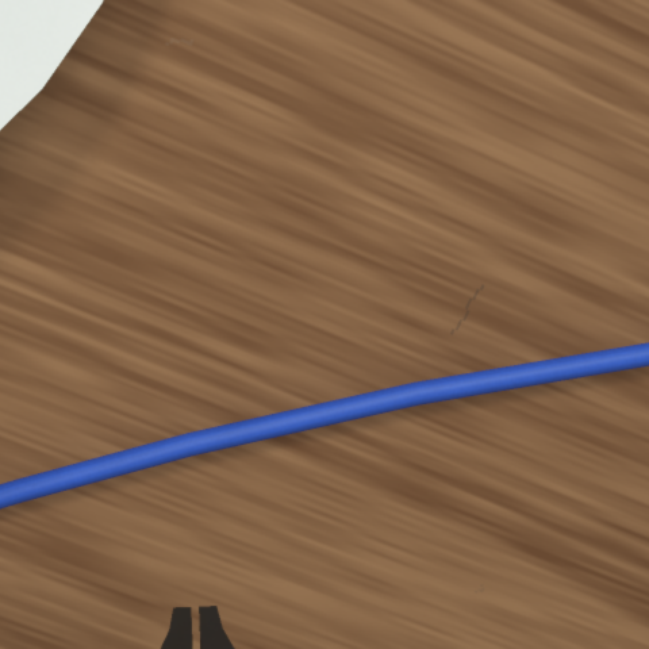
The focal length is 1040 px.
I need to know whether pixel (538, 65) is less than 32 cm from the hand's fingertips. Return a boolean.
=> True
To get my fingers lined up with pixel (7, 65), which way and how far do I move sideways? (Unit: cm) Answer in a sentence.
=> Compared with the fingertips, pixel (7, 65) sits off to the side by 3 cm to the left.
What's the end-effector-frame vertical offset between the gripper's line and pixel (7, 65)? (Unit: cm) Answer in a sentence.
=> In the end effector frame, the vertical misalignment between the approach axis and pixel (7, 65) is 8 cm up.
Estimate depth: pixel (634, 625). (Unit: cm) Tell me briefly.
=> Looking through the camera, pixel (634, 625) is about 23 cm away.
